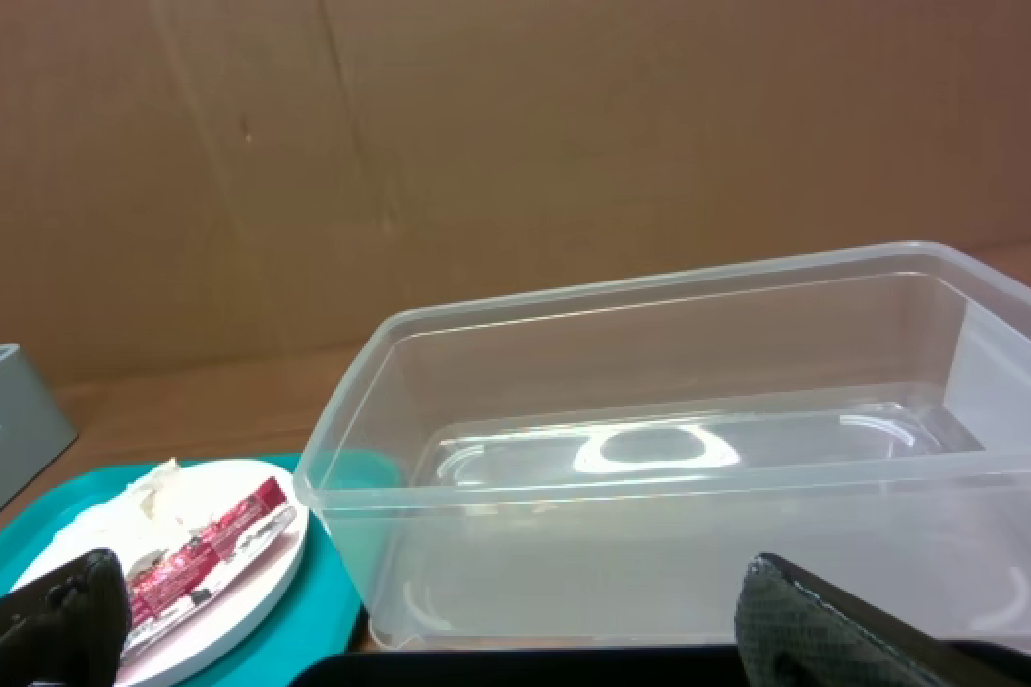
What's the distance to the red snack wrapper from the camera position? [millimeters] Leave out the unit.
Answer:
350
